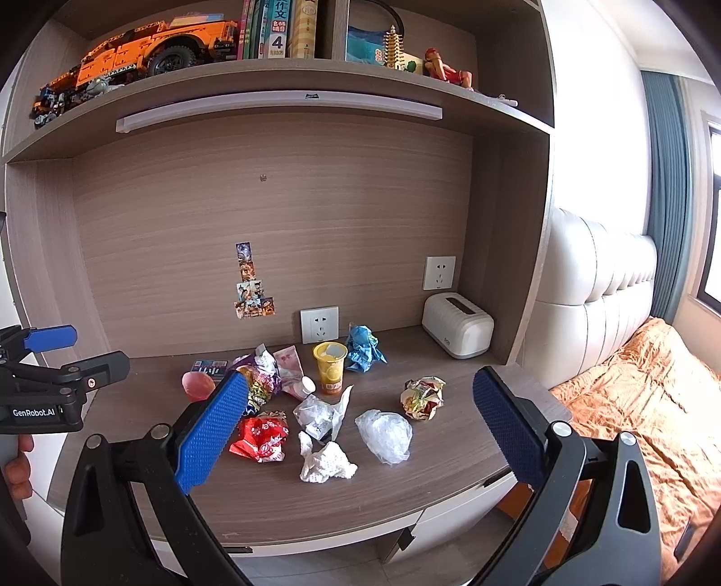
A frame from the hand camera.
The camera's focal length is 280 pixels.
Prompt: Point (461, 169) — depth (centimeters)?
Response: 57.1 centimeters or so.

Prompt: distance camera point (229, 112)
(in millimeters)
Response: About 348 millimeters from the camera.

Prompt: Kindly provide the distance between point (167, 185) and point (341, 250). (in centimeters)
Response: About 38.3 centimeters, straight-line.

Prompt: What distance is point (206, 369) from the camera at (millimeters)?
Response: That's 463 millimeters.

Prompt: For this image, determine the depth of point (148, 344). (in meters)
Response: Close to 0.500 meters.

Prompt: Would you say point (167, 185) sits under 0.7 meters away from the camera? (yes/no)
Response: yes

